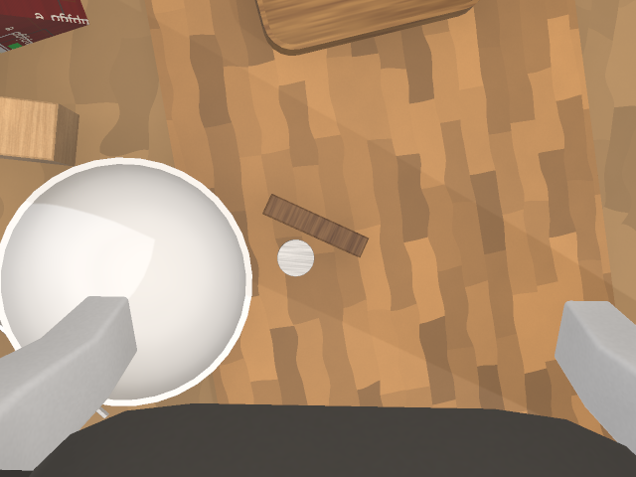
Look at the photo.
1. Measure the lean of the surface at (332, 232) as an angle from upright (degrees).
90
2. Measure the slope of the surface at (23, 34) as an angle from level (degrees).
90
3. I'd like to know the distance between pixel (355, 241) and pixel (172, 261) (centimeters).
9.7
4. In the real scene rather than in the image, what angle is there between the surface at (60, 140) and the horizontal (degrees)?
89
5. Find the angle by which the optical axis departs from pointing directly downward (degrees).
7
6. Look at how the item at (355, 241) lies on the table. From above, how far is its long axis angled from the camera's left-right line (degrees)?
24
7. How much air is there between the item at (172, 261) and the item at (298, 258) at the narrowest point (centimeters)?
2.6
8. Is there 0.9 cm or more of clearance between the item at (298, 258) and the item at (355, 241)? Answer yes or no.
no
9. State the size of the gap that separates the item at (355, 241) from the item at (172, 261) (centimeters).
1.5
